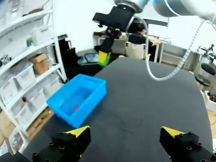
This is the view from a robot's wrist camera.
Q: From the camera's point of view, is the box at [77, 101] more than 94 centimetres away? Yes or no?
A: no
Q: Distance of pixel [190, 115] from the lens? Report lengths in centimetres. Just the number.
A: 28.3
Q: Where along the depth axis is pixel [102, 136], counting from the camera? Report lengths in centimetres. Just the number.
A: 27.5
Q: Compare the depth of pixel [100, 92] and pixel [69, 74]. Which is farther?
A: pixel [69, 74]
